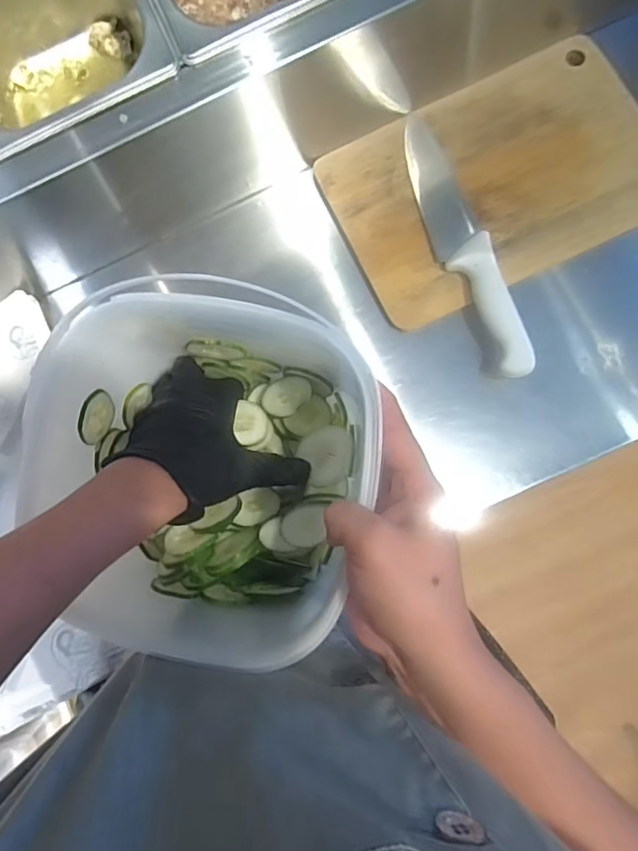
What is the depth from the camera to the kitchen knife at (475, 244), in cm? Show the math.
Opposite edges: (404, 128), (532, 372)
Actual size across the view ≈ 25.9 cm
Size in the image = √((532 - 404)² + (372 - 128)²) = 276 px
Focal length ≈ 520 px
Depth = focal length × actual size / size in the image = 520 × 25.9 / 276 = 48.8 cm
